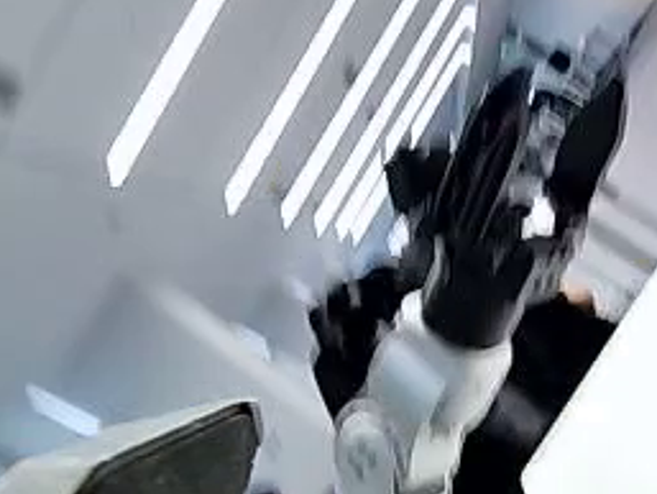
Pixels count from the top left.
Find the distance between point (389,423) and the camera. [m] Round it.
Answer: 0.42 meters
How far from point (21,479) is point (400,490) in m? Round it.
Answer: 0.37 meters
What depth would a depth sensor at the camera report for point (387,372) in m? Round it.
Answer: 0.41 meters
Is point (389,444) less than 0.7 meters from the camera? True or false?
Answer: true
